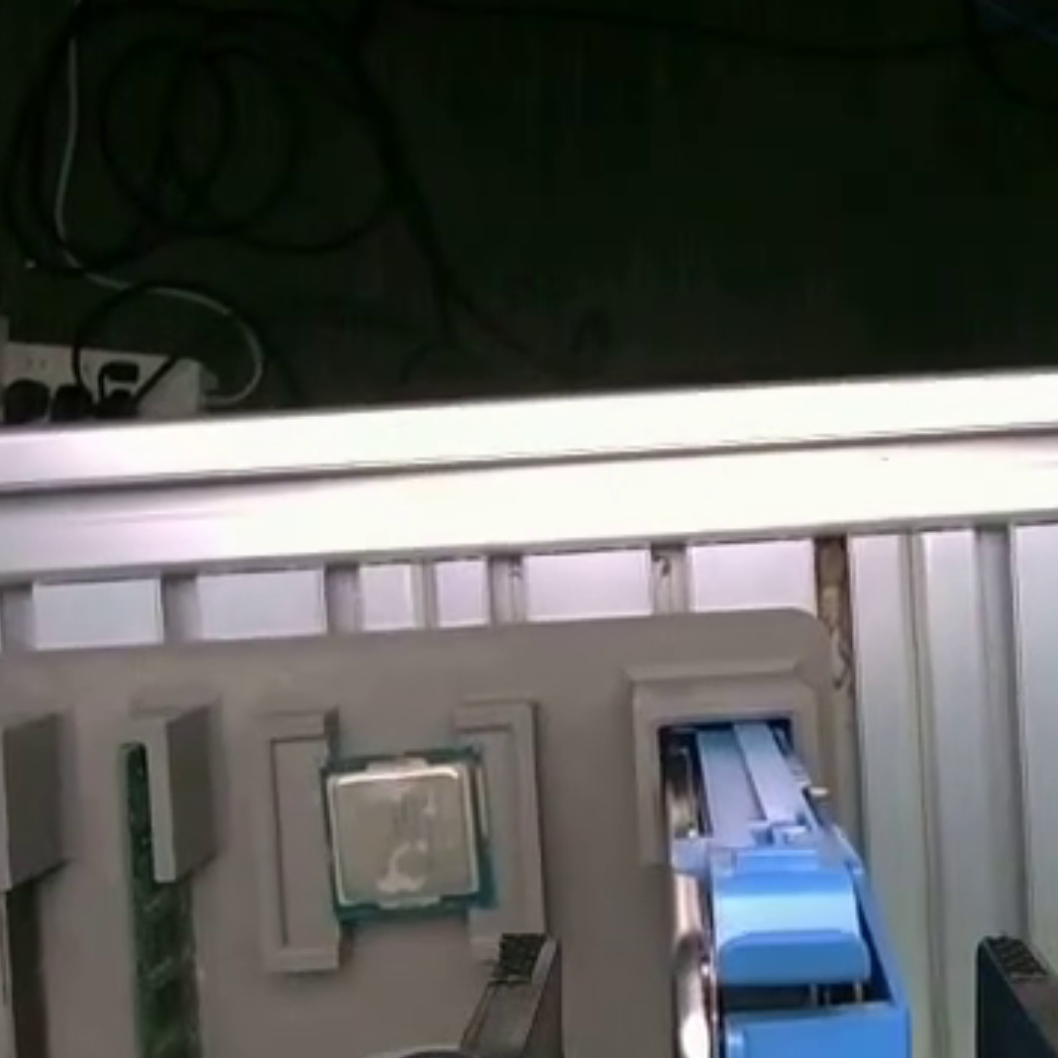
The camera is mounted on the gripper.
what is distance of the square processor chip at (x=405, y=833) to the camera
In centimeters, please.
roughly 26.6 centimeters
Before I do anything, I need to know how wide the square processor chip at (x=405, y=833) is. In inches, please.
roughly 1.4 inches
